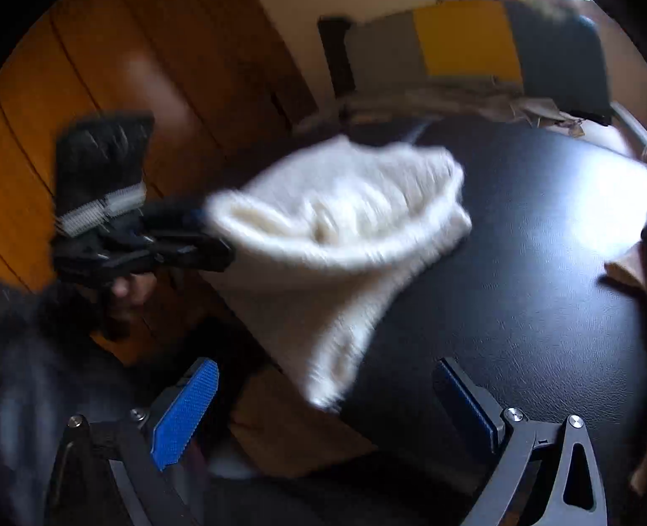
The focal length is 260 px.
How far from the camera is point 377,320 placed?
7.21 inches

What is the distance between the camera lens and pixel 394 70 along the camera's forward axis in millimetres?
797

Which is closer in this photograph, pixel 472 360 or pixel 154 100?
pixel 472 360

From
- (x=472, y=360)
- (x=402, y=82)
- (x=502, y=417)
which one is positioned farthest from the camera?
(x=402, y=82)

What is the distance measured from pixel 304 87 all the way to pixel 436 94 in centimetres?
93.3

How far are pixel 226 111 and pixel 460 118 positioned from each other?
1125 millimetres

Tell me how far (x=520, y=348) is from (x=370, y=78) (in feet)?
3.820

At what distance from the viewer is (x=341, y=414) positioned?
0.485 feet

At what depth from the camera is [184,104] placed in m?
0.926

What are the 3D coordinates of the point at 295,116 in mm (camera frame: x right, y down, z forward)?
(-158, -837, 1294)

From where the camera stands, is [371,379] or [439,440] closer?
[439,440]

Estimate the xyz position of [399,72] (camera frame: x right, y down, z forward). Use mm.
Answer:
(300, -767, 789)

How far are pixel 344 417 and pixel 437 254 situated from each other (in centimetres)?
14.6

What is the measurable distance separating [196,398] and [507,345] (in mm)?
176

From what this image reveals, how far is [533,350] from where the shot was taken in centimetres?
11.7

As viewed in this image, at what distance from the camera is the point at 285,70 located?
116.2 cm

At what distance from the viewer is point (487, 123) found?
0.327 meters

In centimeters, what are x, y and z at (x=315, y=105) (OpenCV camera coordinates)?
(-5.0, -95.4, 134.6)

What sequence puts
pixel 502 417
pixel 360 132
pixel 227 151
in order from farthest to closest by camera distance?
pixel 227 151 → pixel 360 132 → pixel 502 417

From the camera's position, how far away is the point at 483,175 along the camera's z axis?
0.242m

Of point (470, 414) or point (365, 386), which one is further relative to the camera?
point (365, 386)

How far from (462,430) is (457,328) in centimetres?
9.0

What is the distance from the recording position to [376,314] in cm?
18.3
